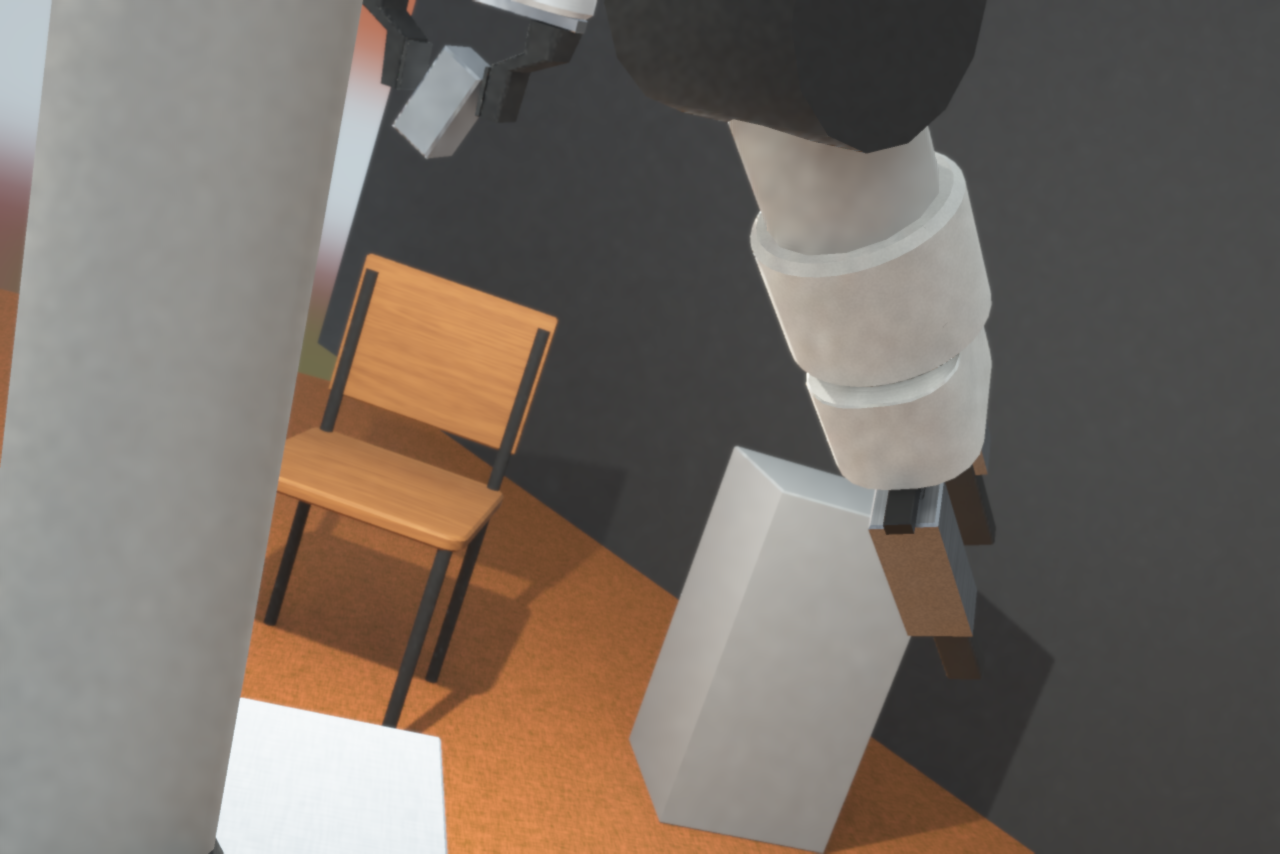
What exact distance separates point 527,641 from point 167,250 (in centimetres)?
273.3

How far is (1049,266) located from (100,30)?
286.1cm

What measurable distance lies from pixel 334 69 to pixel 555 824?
2.044 m

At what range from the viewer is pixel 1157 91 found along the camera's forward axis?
2.671 metres

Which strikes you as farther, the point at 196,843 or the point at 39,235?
the point at 196,843

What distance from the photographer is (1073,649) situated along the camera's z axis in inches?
104.60

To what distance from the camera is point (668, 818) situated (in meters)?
2.228

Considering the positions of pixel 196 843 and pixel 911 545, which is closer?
pixel 196 843

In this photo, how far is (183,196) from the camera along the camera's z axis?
0.693 feet

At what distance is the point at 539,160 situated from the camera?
4.420 meters

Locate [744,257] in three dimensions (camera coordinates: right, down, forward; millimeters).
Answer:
(331, -537, 3569)

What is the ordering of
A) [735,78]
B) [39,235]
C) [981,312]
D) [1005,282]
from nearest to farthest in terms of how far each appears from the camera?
1. [39,235]
2. [735,78]
3. [981,312]
4. [1005,282]

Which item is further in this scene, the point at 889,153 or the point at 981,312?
the point at 981,312

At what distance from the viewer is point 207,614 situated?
0.245 metres

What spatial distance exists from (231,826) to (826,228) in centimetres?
39.7

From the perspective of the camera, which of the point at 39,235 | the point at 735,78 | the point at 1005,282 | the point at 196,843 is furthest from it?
the point at 1005,282

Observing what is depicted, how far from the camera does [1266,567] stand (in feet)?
7.807

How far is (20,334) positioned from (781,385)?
3.220 m

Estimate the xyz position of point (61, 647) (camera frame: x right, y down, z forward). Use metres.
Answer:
(-0.119, 0.045, 0.232)

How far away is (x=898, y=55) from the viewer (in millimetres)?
300

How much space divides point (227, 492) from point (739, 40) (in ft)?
0.557

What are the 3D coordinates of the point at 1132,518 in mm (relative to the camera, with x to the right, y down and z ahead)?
(1133, 211, 2594)

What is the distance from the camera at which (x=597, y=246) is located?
13.453 feet
